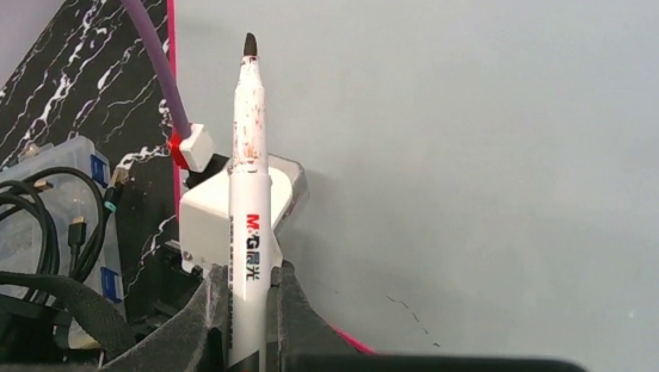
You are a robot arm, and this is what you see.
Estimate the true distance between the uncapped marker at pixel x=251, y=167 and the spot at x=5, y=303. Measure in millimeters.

It comes to 117 mm.

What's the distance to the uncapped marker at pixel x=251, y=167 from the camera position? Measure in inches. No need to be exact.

Around 5 in.

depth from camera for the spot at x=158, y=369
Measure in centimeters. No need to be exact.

Estimated at 7 cm.

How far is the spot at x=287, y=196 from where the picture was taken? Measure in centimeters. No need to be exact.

Roughly 25 cm from the viewpoint.

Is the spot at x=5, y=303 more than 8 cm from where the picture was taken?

Yes

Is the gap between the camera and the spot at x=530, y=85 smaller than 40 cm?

Yes

